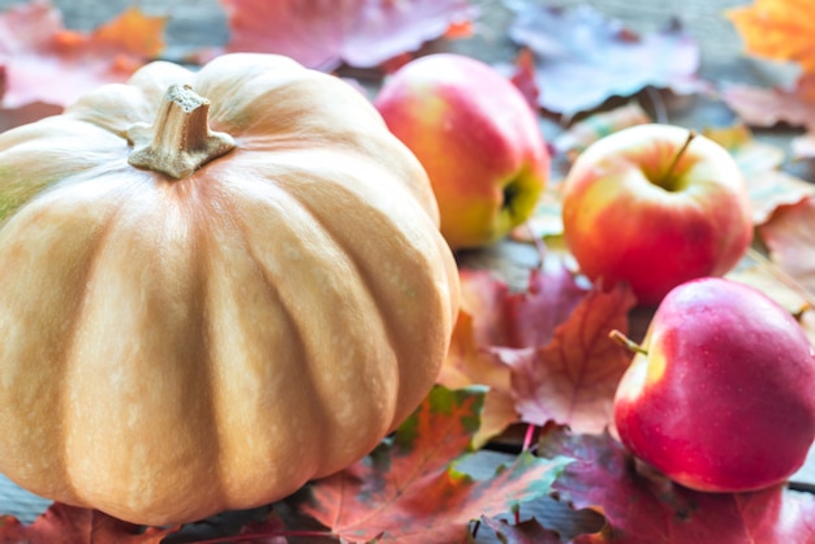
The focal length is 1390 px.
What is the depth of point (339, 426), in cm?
44.3
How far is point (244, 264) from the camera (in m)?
0.43
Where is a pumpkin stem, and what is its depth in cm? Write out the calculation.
Position in the image: (177, 136)
Edges: (128, 162), (208, 116)
Apparent size = √((208 - 128)² + (162 - 116)²) = 92 px
True size ≈ 3.0 cm
Depth = focal length · true size / apparent size = 1390 · 3.0 / 92 = 45.3 cm
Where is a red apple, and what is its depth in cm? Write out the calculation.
Position in the image: (720, 389)
Edges: (718, 491), (720, 280)
Apparent size = √((720 - 718)² + (491 - 280)²) = 211 px
True size ≈ 7.1 cm
Depth = focal length · true size / apparent size = 1390 · 7.1 / 211 = 46.8 cm
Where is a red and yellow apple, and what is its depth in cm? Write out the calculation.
Position in the image: (468, 142)
Edges: (421, 59), (514, 225)
Apparent size = √((514 - 421)² + (225 - 59)²) = 190 px
True size ≈ 8.0 cm
Depth = focal length · true size / apparent size = 1390 · 8.0 / 190 = 58.5 cm
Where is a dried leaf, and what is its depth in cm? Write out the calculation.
Position in the image: (574, 366)
Edges: (534, 423), (628, 288)
Apparent size = √((628 - 534)² + (423 - 288)²) = 165 px
True size ≈ 6.2 cm
Depth = focal length · true size / apparent size = 1390 · 6.2 / 165 = 52.2 cm
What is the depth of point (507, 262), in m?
0.60
